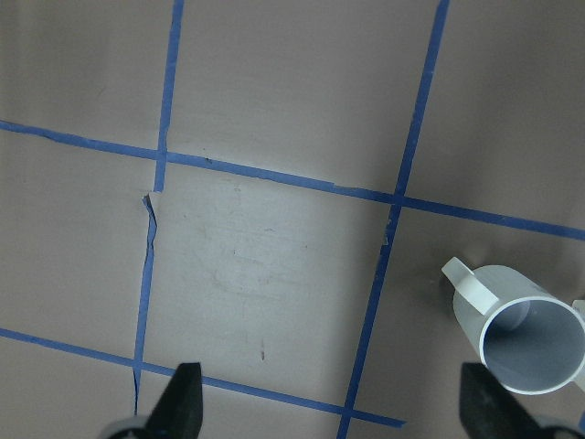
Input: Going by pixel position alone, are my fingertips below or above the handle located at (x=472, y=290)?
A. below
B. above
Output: A.
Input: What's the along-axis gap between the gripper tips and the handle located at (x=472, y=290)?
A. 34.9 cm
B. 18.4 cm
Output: B.
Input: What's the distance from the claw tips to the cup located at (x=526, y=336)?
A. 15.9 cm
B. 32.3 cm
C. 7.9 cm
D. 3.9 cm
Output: B.
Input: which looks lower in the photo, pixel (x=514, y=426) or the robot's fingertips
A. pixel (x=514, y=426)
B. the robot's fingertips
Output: A.
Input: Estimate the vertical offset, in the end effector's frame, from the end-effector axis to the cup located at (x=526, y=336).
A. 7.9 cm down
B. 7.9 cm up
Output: A.
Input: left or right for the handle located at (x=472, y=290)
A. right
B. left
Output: A.
